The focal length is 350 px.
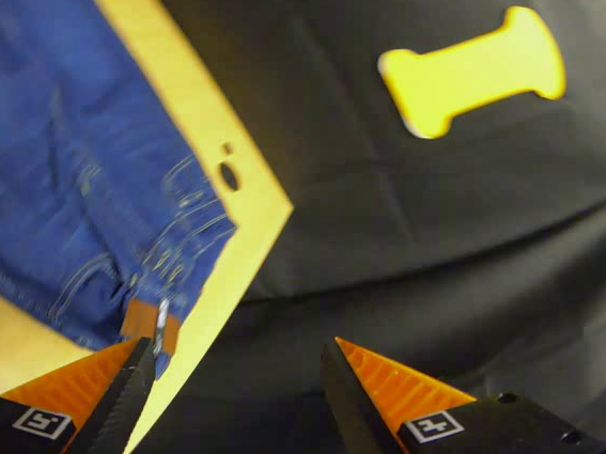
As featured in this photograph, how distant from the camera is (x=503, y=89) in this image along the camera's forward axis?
437 millimetres

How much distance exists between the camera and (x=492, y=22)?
1.211 ft

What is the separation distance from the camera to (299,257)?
80.0 centimetres

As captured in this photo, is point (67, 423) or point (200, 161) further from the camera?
point (200, 161)

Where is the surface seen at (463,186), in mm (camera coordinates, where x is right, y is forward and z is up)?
(297, 576, 74)

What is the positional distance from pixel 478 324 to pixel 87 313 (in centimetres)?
64.2

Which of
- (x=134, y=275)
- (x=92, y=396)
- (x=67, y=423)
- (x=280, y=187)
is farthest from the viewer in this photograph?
(x=280, y=187)

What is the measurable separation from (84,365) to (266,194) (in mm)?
560

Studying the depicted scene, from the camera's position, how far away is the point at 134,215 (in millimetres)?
328

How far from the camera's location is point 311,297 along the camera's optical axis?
79.7 cm

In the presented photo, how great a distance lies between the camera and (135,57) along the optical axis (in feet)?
1.269

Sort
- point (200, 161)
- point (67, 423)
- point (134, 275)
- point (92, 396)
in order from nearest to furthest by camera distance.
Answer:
point (67, 423)
point (92, 396)
point (134, 275)
point (200, 161)

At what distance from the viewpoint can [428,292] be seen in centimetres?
67.9

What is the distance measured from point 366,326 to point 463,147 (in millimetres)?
439

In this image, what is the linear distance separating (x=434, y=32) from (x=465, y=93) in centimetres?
11.7

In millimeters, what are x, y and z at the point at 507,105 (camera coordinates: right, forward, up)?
(346, 455, 205)

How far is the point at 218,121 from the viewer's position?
54.9cm

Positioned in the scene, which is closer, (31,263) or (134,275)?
(31,263)

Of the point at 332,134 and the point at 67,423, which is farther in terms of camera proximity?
the point at 332,134

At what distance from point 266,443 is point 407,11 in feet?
2.934

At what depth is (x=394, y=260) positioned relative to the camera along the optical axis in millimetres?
732

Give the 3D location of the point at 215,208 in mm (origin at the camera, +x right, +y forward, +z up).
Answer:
(-122, 468, 28)

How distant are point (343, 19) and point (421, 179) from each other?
33.3 centimetres
